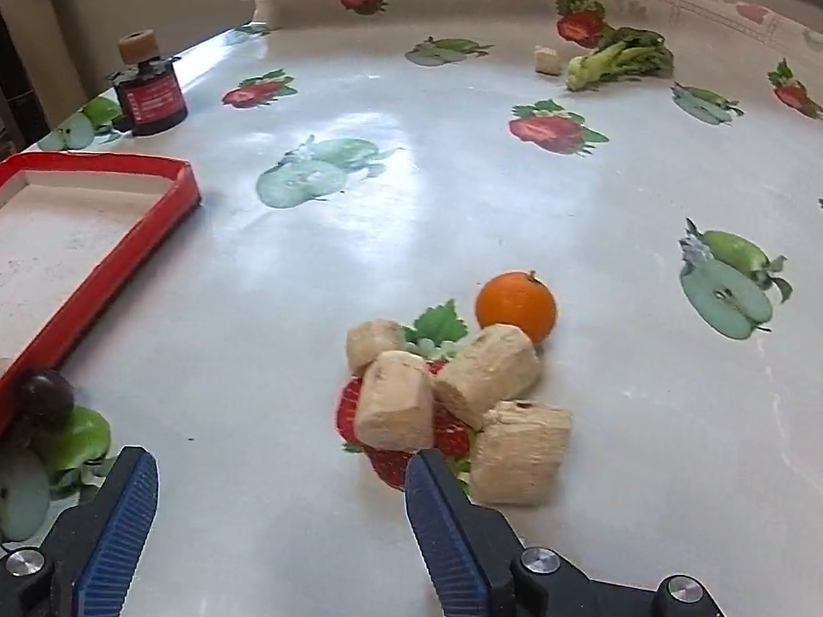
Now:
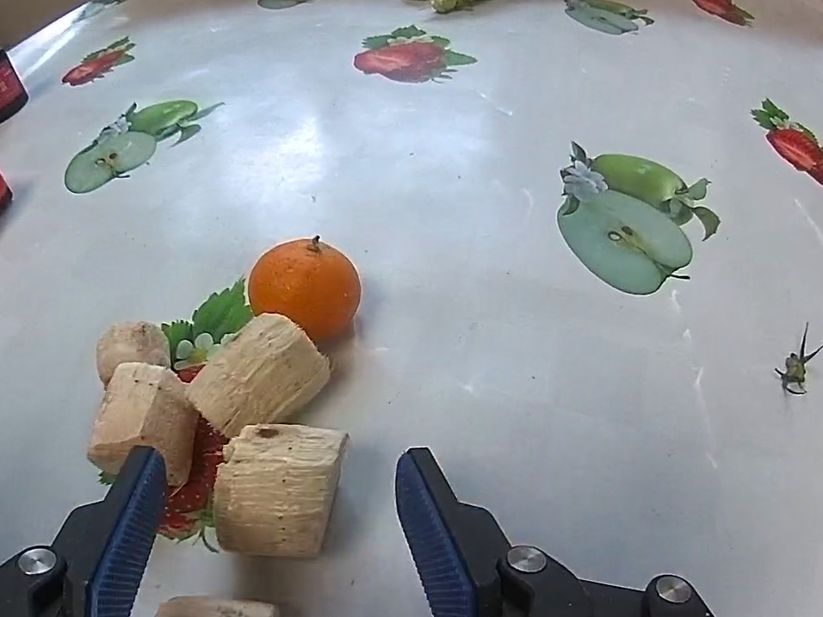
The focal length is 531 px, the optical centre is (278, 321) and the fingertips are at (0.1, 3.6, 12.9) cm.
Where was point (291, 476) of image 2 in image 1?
[546, 434]
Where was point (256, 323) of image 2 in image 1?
[495, 330]
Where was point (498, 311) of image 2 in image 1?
[644, 342]
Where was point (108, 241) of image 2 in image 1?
[317, 254]
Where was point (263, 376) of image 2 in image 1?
[504, 369]
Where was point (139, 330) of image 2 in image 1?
[391, 327]
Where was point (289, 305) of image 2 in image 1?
[518, 319]
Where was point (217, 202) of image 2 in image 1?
[418, 234]
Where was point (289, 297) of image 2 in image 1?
[519, 313]
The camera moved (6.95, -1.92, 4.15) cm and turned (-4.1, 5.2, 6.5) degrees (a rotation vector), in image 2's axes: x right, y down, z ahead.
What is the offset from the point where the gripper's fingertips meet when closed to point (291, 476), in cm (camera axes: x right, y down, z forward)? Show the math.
Same point in image 1: (546, 434)
Lens distortion: too large to triangulate
Estimated depth: about 11.6 cm
Right of the camera = (x - centre x) * depth / focal length = (291 - 278) * 11.6 / 531 = 0.3 cm
Down from the camera = (y - centre y) * depth / focal length = (476 - 321) * 11.6 / 531 = 3.4 cm
Offset = (right, down, depth) - fingertips = (0.3, 3.4, 11.6) - (0.1, 3.6, 12.9) = (0.2, -0.2, -1.3) cm
Between the fingers? yes
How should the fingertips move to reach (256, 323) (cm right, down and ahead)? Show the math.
Same point in image 1: (495, 330)
Lens distortion: too large to triangulate
Estimated depth: about 15.1 cm
Right of the camera = (x - centre x) * depth / focal length = (256 - 278) * 15.1 / 531 = -0.6 cm
Down from the camera = (y - centre y) * depth / focal length = (323 - 321) * 15.1 / 531 = 0.1 cm
Offset = (right, down, depth) - fingertips = (-0.6, 0.1, 15.1) - (0.1, 3.6, 12.9) = (-0.7, -3.5, 2.2) cm
Between the fingers? no
